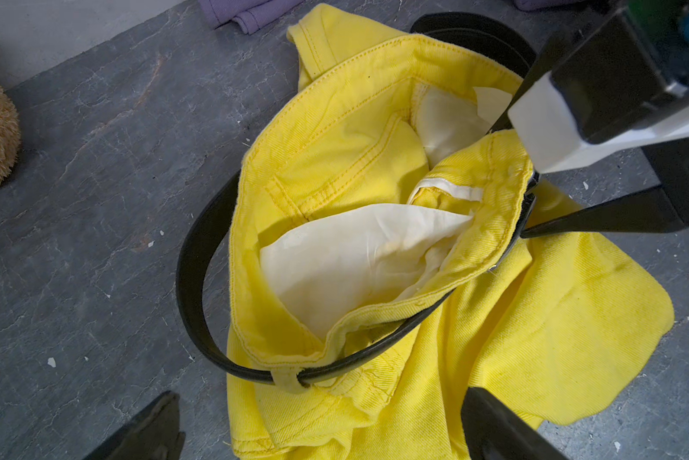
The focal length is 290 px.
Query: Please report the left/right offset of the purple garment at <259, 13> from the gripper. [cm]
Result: 7.2 centimeters left
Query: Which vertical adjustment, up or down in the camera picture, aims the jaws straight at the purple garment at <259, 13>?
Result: up
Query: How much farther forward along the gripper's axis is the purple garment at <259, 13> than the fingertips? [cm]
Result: 34.1 centimeters
